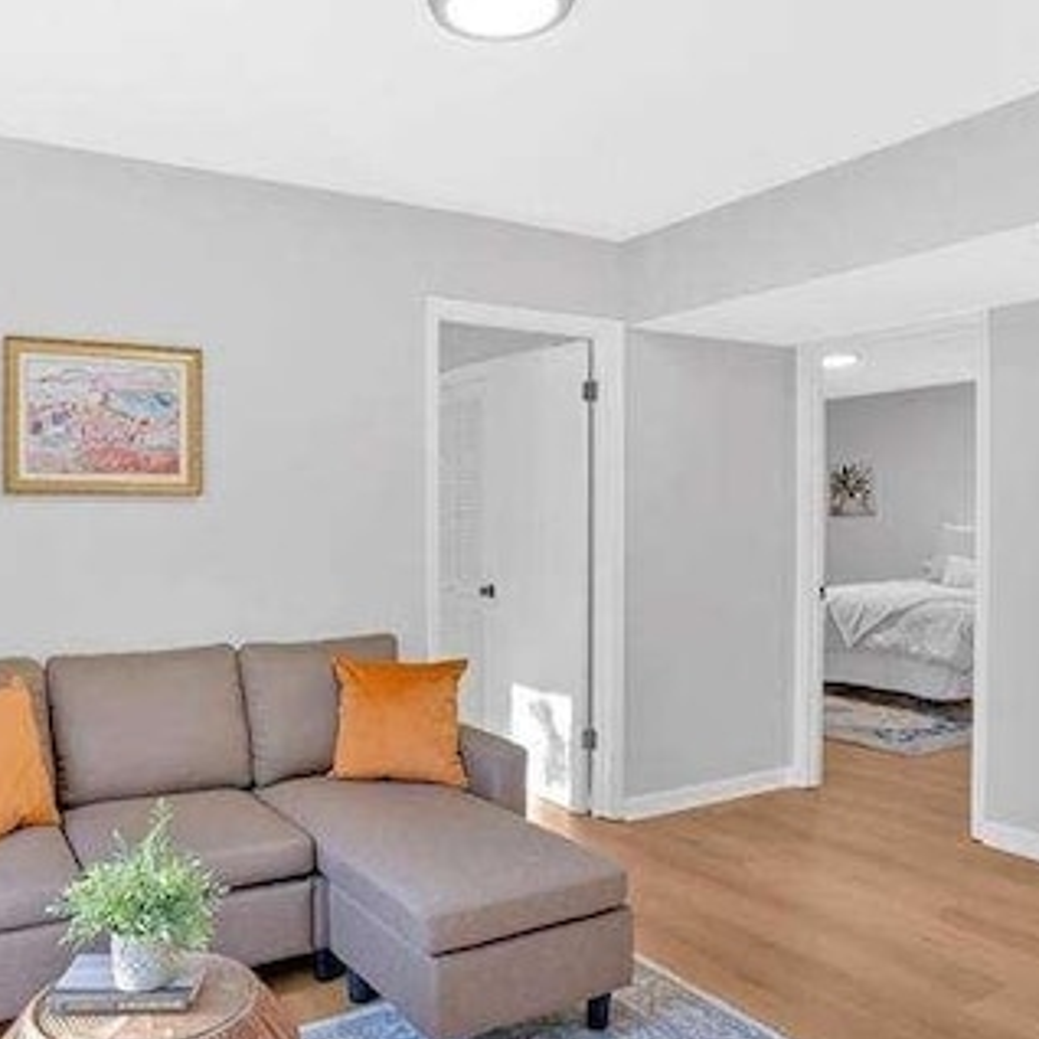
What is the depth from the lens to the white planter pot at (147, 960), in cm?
186.4
